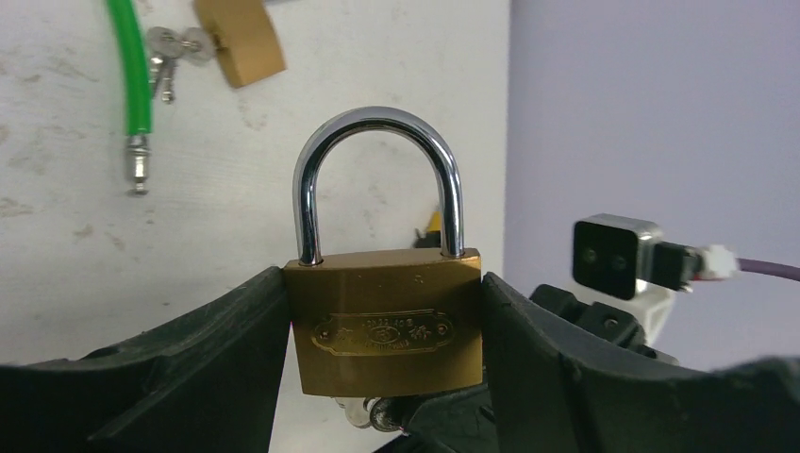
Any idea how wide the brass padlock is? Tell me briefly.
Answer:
I'd say 6.0cm.
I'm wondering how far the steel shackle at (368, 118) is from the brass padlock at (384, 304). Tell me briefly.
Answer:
Close to 5.9cm.
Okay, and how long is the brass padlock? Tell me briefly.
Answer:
close to 9.6cm
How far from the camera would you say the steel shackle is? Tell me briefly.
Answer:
Roughly 12.3cm.
